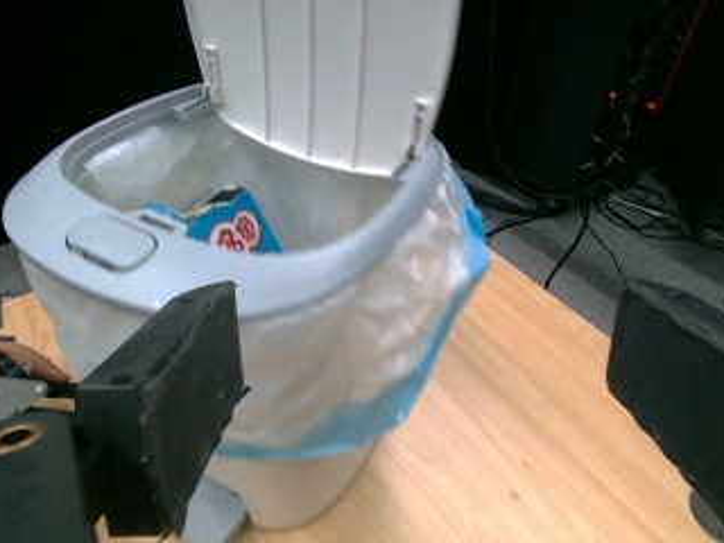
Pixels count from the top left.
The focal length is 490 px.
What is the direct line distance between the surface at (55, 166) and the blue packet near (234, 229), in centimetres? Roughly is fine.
11 cm
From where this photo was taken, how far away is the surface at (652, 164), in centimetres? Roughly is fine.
192 cm
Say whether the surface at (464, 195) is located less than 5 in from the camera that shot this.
no
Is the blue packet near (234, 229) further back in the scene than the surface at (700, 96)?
no
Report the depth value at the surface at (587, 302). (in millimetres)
1457 mm
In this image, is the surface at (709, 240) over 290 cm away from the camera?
no
